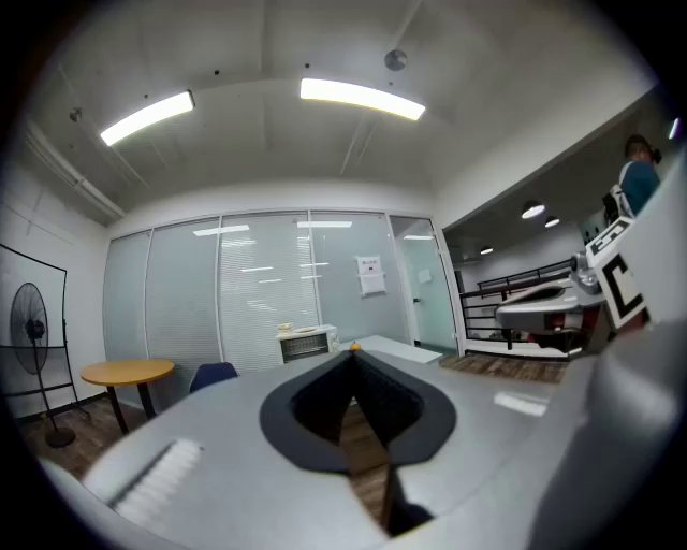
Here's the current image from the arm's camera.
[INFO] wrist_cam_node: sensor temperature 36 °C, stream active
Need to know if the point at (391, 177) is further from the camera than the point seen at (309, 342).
Yes.
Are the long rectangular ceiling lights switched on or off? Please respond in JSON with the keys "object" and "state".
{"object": "ceiling lights", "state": "on"}
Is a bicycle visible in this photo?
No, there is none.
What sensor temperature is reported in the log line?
36 °C
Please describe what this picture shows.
The picture is a fisheye view over a grey gripper with a dark opening, showing an indoor room with frosted glass partitions, a round wooden table, a black standing fan and, at the upper right, a person in a blue top.
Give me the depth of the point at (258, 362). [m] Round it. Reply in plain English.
I'd say 1.4 meters.
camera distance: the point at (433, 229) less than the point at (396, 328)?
No.
